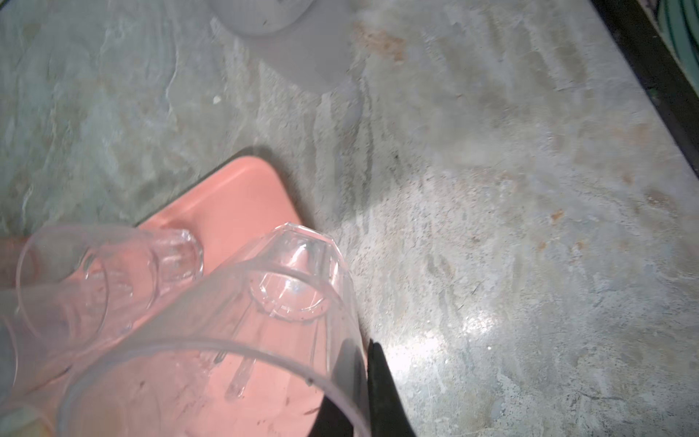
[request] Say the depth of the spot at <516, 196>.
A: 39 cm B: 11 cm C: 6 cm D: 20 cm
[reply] D: 20 cm
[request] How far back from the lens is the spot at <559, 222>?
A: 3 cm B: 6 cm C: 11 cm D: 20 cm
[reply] D: 20 cm
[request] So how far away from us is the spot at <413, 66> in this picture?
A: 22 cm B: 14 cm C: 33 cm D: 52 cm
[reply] A: 22 cm
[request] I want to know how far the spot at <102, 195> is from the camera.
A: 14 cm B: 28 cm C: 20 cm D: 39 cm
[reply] B: 28 cm
